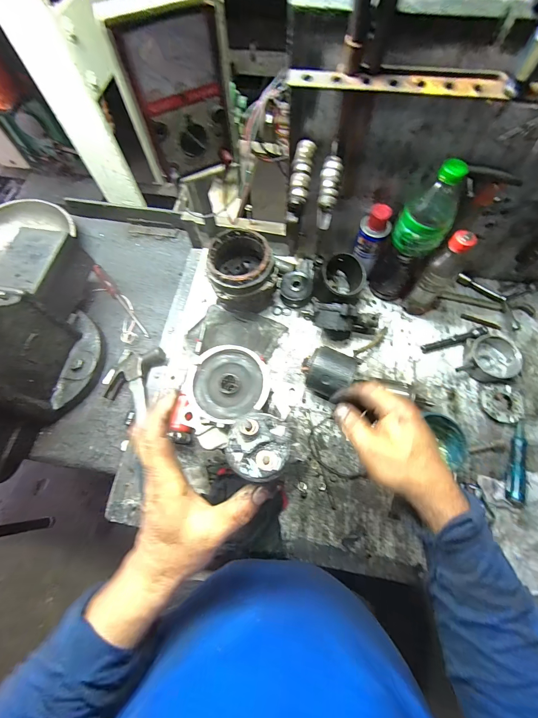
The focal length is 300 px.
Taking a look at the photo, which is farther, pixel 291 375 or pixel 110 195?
pixel 110 195

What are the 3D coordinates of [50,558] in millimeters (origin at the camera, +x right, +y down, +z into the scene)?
(-967, 884, 1317)

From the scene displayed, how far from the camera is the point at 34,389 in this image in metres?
0.527

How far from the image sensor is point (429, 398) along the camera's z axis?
54.8 cm

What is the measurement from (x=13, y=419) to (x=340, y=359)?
56.5cm

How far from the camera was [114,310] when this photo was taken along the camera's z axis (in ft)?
2.189

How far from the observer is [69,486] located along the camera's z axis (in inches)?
54.91

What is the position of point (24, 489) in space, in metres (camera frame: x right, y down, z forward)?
(-1.068, 0.573, 1.299)

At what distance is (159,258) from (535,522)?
0.889 m

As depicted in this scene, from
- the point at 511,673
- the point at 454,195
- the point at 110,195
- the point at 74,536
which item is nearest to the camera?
the point at 511,673

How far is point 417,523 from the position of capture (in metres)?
0.293

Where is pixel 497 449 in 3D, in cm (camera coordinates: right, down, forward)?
(39.9, 15.8, 51.9)

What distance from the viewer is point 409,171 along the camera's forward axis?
1.481 feet

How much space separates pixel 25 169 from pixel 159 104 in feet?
4.306

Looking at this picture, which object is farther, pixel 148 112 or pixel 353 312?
pixel 353 312

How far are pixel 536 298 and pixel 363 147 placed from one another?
0.494 meters

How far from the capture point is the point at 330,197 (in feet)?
1.291

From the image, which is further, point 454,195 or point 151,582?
point 454,195

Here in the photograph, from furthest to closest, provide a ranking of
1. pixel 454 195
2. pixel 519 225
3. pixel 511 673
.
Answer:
pixel 519 225, pixel 454 195, pixel 511 673

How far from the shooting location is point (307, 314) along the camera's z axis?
0.601 metres

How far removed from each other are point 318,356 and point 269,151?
1.146ft

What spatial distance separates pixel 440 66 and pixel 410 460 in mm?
431

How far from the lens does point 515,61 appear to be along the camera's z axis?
0.313 metres
